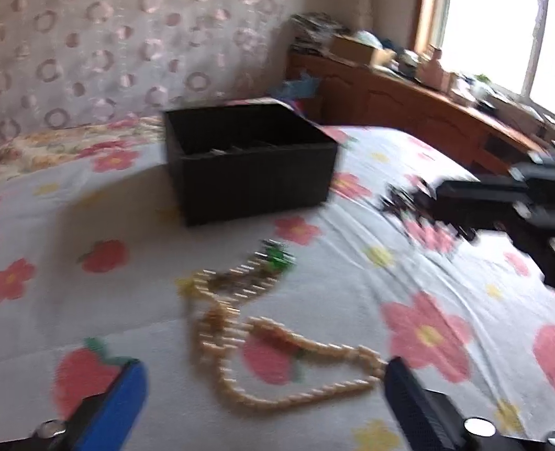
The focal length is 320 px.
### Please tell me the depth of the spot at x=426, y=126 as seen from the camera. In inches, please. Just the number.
54.2

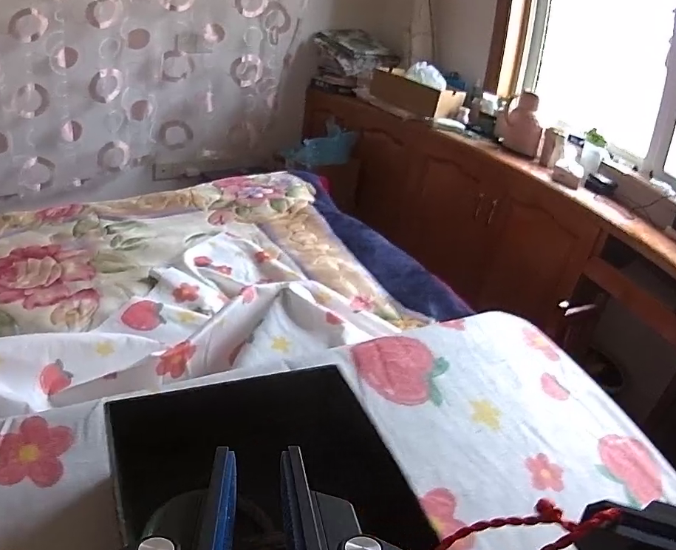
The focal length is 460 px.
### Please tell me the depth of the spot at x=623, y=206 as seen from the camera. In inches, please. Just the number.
53.5

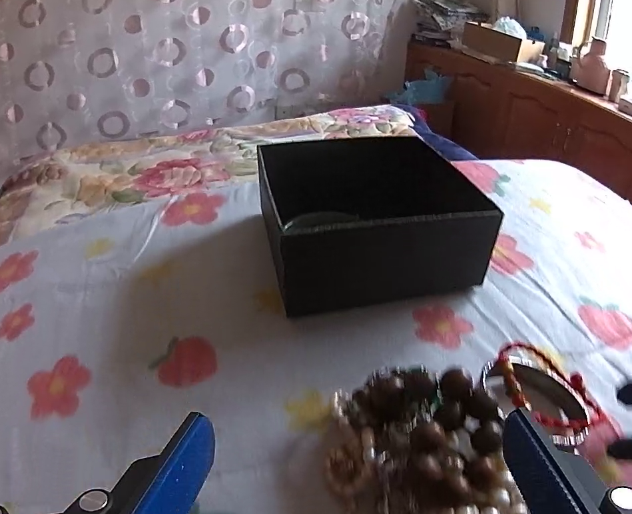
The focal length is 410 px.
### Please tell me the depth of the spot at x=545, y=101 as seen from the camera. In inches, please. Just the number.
53.1

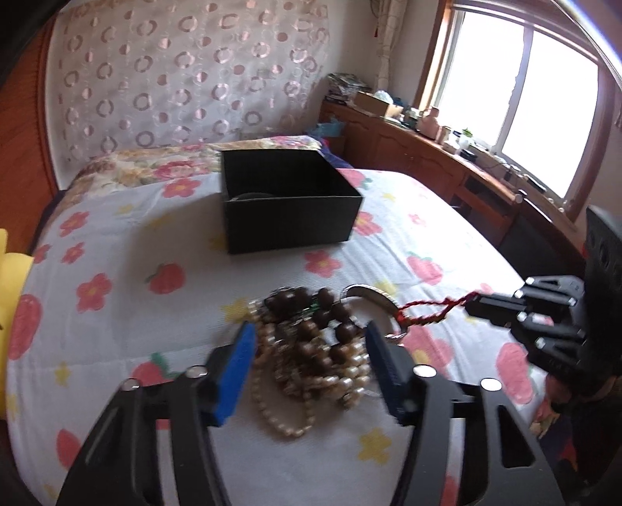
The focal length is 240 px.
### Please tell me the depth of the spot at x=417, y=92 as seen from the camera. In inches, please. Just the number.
57.6

